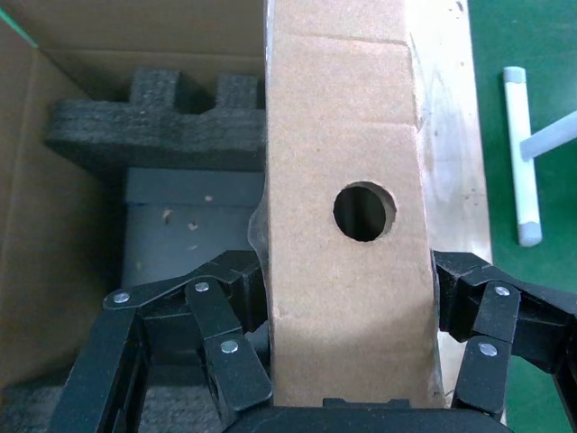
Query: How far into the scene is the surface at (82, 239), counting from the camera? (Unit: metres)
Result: 0.431 metres
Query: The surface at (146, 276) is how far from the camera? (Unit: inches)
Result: 18.3 inches
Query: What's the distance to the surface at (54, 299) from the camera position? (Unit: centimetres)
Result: 38.6 centimetres
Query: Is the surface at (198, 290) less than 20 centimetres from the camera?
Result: yes
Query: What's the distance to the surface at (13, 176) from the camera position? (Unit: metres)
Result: 0.347 metres
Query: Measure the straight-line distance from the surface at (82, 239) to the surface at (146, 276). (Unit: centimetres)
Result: 7.8 centimetres
